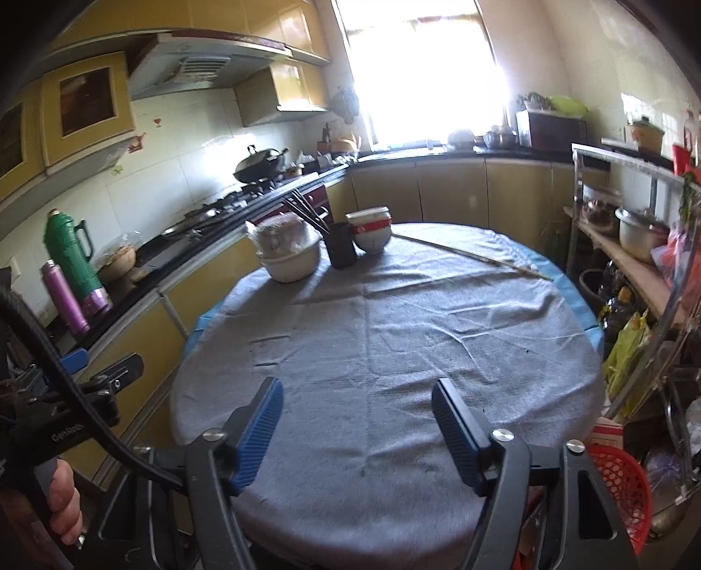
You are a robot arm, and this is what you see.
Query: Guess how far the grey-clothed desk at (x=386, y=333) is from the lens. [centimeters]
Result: 44.8
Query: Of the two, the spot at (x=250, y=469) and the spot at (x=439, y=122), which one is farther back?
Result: spot at (x=439, y=122)
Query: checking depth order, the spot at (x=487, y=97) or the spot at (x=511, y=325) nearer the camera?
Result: spot at (x=511, y=325)
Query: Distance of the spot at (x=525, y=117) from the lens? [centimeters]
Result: 111.1
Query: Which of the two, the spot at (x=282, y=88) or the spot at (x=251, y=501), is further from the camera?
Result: spot at (x=282, y=88)
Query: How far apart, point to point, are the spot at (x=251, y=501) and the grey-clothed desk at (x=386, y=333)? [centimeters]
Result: 33.0
